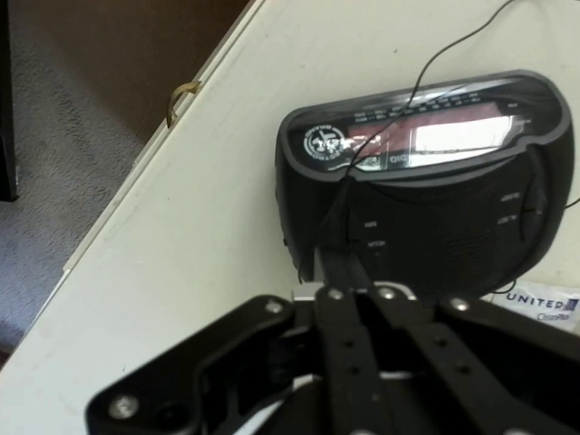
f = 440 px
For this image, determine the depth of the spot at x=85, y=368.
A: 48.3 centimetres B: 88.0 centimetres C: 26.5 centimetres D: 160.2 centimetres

C: 26.5 centimetres

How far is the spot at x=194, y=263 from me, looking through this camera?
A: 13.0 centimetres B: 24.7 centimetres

B: 24.7 centimetres

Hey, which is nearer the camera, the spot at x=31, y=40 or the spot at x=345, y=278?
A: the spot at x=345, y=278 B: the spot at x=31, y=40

A: the spot at x=345, y=278

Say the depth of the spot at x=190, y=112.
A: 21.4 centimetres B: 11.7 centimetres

A: 21.4 centimetres

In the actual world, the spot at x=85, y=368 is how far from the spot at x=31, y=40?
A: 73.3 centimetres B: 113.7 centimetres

A: 73.3 centimetres

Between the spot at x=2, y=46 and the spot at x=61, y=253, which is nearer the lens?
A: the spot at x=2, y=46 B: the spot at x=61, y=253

A: the spot at x=2, y=46

